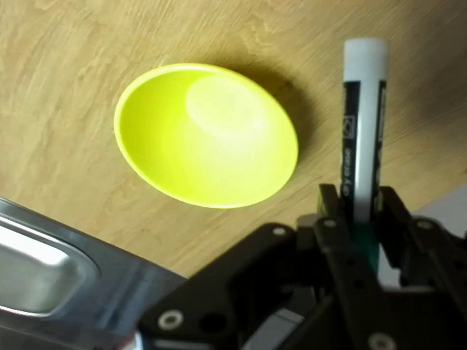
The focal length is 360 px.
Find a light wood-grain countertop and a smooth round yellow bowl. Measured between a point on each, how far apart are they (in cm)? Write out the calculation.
Light wood-grain countertop: at (43, 97), depth ~ 39.4 cm
Smooth round yellow bowl: at (166, 135), depth ~ 37.4 cm
Gap in the image plane ~ 14.8 cm
Depth gap = 39.4 - 37.4 = 2.0 cm
Total distance = sqrt(gap in the image plane**2 + depth gap**2) = sqrt(14.8**2 + 2.0**2) = 14.9 cm
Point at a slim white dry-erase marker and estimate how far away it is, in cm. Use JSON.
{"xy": [366, 121], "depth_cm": 14.0}
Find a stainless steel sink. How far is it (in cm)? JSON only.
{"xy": [14, 277], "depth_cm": 67.4}
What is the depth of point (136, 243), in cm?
56.7
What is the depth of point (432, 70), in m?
0.352
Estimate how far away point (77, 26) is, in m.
0.339
